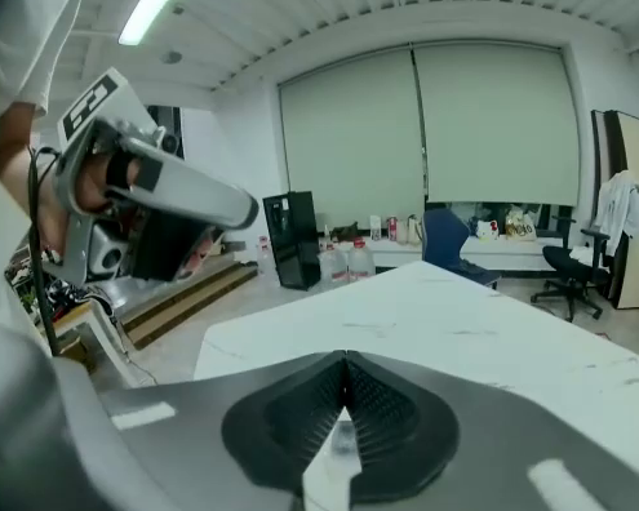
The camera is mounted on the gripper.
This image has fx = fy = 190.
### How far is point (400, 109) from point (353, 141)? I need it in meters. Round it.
0.7 meters

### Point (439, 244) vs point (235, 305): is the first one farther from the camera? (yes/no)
No

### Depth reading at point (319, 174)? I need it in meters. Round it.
2.5 meters

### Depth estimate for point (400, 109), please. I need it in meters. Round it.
1.7 meters

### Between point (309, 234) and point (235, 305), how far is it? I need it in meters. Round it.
1.2 meters

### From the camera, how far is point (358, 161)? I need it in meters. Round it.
2.2 meters

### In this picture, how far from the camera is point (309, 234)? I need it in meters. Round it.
2.3 meters

